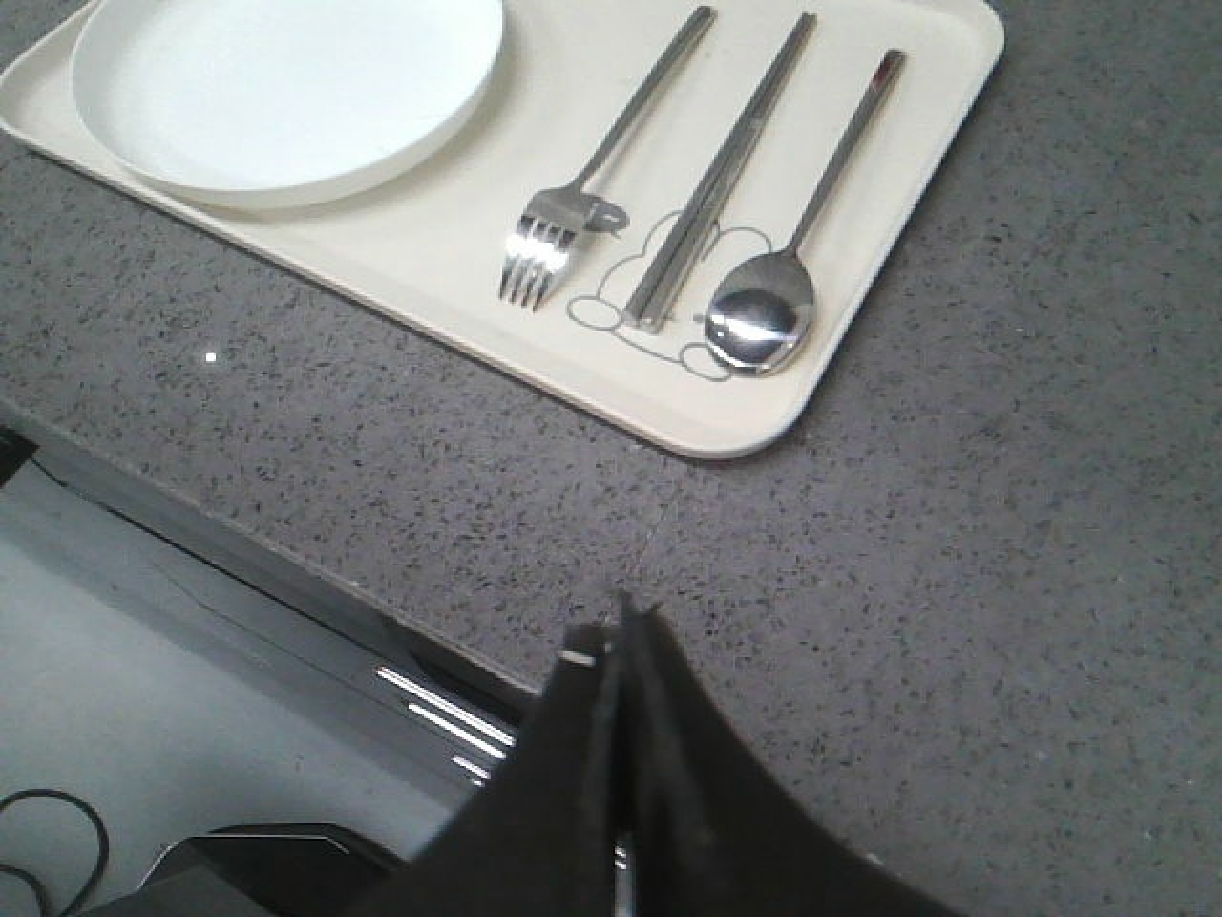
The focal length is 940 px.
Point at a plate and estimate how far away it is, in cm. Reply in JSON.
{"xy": [239, 104], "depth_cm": 40.5}
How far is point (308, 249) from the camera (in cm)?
36.8
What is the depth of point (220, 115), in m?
0.40
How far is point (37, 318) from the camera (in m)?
0.36
